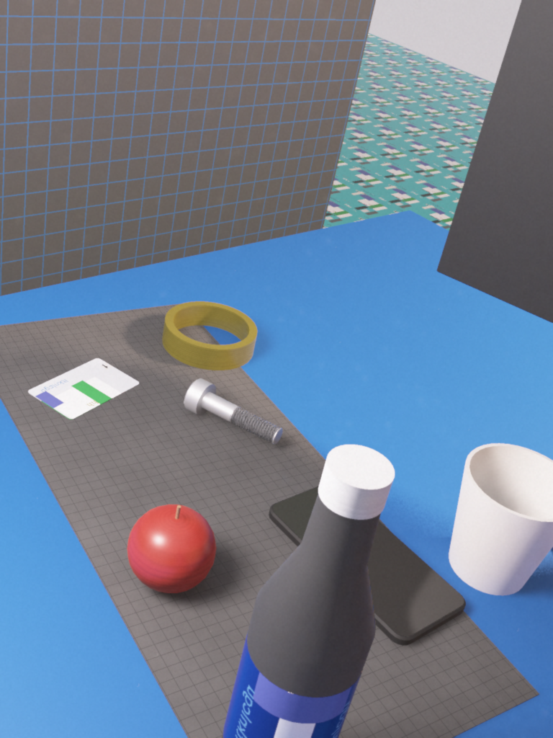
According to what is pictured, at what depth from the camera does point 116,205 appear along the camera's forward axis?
1.158 metres

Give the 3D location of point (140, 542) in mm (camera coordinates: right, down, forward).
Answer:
(-89, 114, 584)

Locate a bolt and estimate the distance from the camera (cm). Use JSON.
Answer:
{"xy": [228, 411], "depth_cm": 76.7}

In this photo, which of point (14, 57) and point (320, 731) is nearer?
point (320, 731)

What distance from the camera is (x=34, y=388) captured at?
2.545 ft

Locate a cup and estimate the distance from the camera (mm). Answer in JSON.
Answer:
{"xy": [498, 532], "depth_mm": 629}

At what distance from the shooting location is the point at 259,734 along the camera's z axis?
44.2 centimetres

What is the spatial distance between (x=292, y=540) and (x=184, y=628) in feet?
0.394

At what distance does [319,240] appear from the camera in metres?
1.168

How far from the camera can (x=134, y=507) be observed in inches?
26.55

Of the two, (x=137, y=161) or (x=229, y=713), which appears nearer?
(x=229, y=713)

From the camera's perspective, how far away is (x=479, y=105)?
15.978ft

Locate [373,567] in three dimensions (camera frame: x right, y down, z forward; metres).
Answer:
(0.071, 0.146, 0.656)

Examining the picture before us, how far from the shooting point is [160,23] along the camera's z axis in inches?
41.83

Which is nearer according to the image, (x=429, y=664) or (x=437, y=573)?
(x=429, y=664)

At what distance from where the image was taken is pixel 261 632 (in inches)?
16.49

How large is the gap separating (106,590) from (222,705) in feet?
0.377

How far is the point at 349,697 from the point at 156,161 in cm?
87.0

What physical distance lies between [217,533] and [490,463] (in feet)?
0.710
